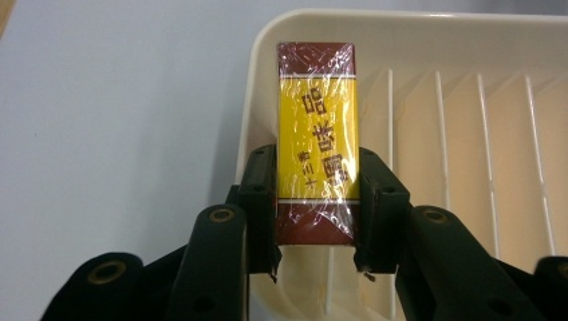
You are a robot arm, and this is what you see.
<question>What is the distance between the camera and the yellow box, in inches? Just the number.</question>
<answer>3.0</answer>
